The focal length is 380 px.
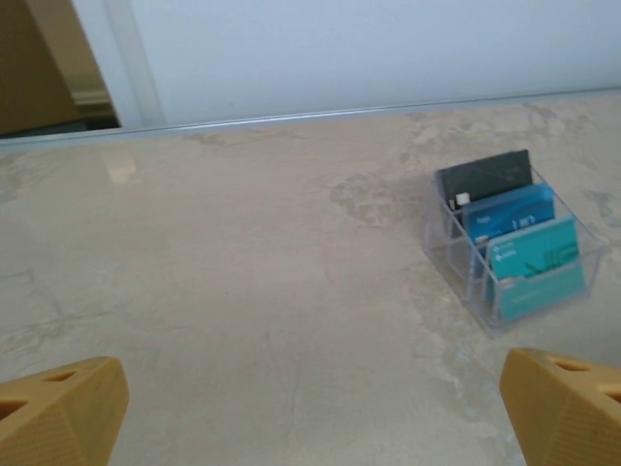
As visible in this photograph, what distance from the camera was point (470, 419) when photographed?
0.826ft

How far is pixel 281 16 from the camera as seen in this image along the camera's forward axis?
494mm

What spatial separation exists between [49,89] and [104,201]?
0.410m

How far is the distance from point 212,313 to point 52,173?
27.6cm

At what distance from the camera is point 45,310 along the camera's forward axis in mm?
306

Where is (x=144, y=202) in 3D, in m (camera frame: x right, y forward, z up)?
(-0.169, 0.392, 0.029)

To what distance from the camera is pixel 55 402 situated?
7.0cm

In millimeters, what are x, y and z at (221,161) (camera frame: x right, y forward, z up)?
(-99, 439, 80)

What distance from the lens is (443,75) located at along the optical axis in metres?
0.594

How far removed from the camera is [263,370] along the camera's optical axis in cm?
27.4

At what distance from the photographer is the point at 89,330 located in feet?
0.966

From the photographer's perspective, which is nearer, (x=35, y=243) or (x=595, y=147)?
(x=35, y=243)

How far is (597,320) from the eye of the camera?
0.302 meters

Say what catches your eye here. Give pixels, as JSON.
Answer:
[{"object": "clear plastic rack", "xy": [454, 254]}]

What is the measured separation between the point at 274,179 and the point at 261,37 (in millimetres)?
224

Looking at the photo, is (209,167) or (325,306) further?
(209,167)

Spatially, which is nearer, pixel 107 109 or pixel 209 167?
pixel 209 167

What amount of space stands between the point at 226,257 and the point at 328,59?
35.4 cm
